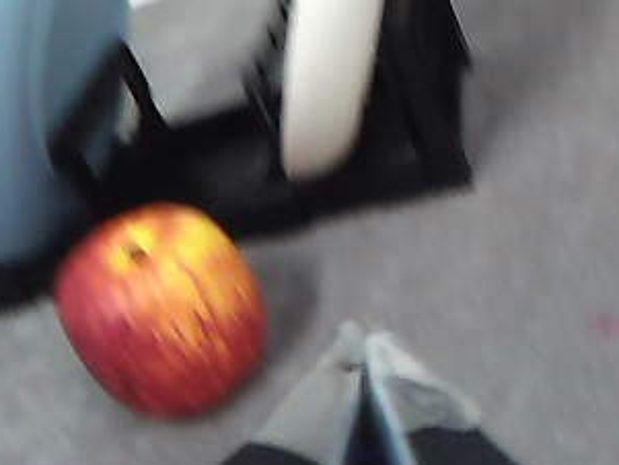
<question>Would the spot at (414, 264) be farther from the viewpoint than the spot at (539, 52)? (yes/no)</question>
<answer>no</answer>
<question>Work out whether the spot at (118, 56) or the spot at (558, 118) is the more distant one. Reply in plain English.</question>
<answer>That would be the spot at (118, 56).</answer>
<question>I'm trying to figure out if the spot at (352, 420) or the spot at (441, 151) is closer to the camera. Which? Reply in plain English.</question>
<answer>The spot at (352, 420), I think.</answer>
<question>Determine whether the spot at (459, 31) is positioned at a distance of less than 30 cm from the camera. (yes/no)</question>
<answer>no</answer>
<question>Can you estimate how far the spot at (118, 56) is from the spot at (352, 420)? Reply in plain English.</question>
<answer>~41.6 cm</answer>
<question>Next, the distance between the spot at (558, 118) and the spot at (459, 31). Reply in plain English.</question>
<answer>Estimated: 9.1 cm.</answer>
